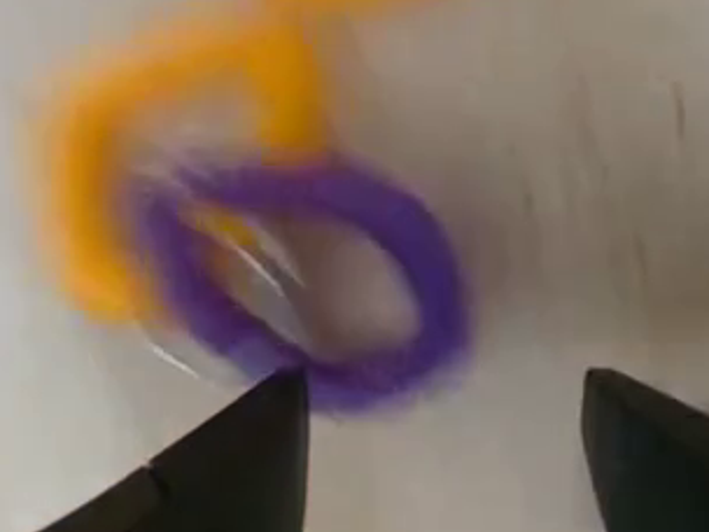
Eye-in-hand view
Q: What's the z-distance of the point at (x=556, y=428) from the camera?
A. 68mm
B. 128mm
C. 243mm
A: B
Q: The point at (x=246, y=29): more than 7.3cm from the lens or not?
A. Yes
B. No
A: A
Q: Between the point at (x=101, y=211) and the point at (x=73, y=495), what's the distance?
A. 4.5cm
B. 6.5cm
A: B
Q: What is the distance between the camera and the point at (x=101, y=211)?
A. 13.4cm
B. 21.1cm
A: A
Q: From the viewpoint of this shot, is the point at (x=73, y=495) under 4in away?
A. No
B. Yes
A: A
